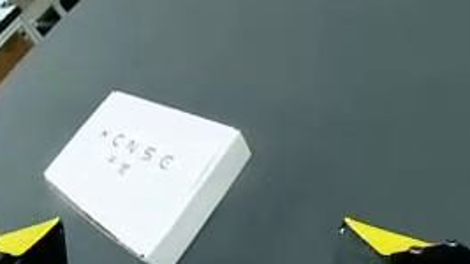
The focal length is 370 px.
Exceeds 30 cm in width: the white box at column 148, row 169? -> No.
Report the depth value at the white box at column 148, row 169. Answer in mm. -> Depth: 333 mm.
